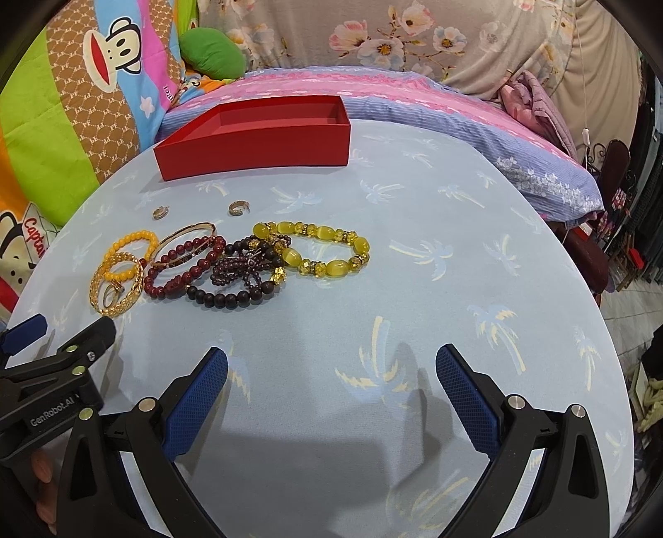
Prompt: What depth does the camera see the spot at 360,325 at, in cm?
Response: Looks like 14.3 centimeters.

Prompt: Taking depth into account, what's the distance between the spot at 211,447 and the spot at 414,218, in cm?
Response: It comes to 21.9 centimeters.

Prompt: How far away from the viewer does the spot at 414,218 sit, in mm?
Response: Roughly 210 millimeters.

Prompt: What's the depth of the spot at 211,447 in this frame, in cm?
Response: Roughly 9.5 centimeters from the viewpoint.

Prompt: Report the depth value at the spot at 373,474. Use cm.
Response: It's 9.1 centimeters away.

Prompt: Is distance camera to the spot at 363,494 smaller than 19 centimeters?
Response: Yes

